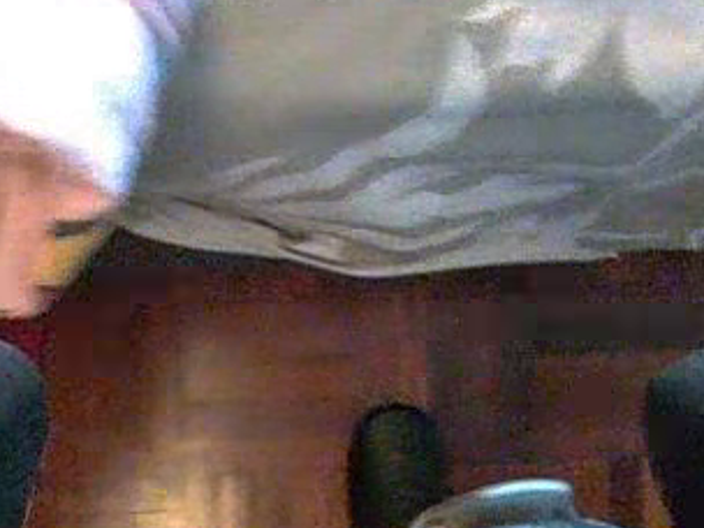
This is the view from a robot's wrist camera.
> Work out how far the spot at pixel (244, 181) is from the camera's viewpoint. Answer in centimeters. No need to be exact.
33 centimeters, roughly.
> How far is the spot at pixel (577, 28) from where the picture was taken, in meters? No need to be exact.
Maybe 0.28 meters.
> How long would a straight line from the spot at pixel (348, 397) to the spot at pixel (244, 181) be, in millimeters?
It comes to 345 millimeters.
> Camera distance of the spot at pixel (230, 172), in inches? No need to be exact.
13 inches, roughly.
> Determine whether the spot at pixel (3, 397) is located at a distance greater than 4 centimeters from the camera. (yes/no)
Yes.
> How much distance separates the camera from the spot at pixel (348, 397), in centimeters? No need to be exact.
About 65 centimeters from the camera.
